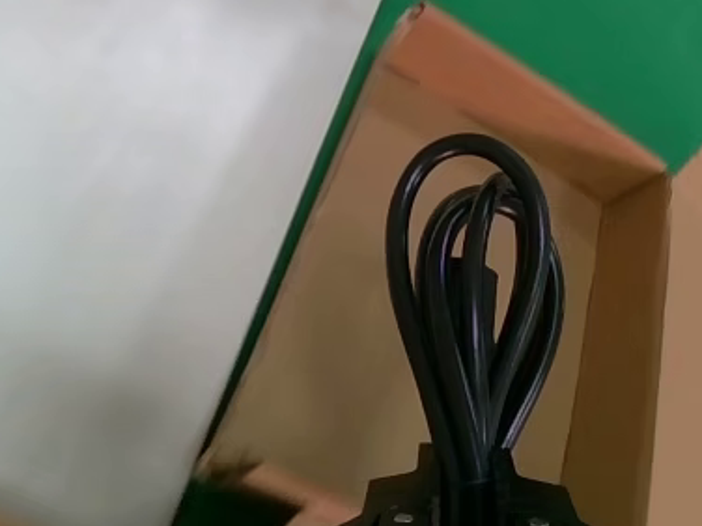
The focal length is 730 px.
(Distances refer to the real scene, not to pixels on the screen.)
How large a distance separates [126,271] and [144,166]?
0.155 ft

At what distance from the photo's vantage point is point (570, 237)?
42.8 centimetres

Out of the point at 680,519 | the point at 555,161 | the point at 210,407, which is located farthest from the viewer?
the point at 555,161

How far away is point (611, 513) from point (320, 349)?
155mm

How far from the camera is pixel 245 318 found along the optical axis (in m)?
0.321

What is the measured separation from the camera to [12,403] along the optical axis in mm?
274

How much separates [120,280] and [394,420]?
0.442 ft

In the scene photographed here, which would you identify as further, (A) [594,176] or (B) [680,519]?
(A) [594,176]

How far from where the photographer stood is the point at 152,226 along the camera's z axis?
31.4 centimetres

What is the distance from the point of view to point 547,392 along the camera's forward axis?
38.7 centimetres

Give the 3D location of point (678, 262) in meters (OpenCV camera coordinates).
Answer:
(0.180, 0.000, 0.389)

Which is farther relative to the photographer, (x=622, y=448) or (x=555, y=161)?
(x=555, y=161)

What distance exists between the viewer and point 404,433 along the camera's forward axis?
34.1cm

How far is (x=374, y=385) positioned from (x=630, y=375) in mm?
134

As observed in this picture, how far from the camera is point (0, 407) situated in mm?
272

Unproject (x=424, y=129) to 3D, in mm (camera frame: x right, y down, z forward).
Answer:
(41, -74, 399)

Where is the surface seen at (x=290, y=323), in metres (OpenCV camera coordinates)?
(-0.026, 0.026, 0.330)

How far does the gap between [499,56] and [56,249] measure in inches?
9.10

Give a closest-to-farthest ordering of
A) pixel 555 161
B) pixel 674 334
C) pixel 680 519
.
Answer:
pixel 680 519, pixel 674 334, pixel 555 161

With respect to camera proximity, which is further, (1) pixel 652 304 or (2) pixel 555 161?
(2) pixel 555 161

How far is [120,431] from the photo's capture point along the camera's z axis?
287 mm

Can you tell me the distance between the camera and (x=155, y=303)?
1.005ft

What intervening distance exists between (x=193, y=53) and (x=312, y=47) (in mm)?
65
